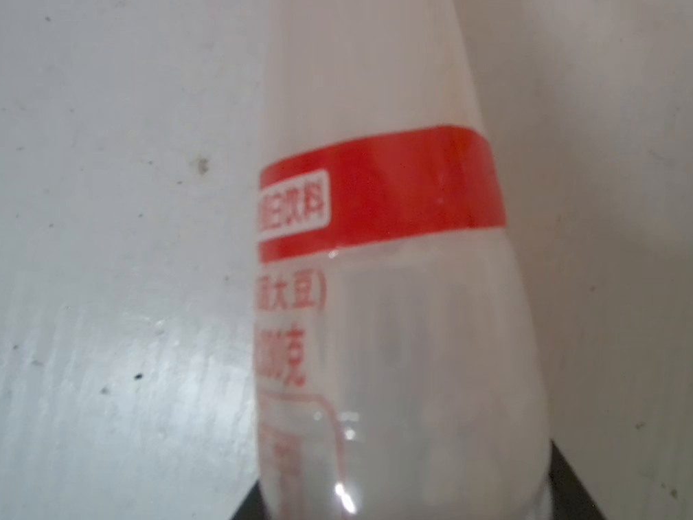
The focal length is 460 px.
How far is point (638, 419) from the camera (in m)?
0.116
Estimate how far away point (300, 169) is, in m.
0.067
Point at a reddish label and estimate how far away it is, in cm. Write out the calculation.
Position in the image: (402, 185)
Edges: (367, 138), (383, 241)
Apparent size = sqrt((383 - 367)^2 + (241 - 138)^2) = 104 px
True size: about 1.4 cm
Depth = focal length * true size / apparent size = 460 * 1.4 / 104 = 6.2 cm
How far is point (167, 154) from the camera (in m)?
0.116
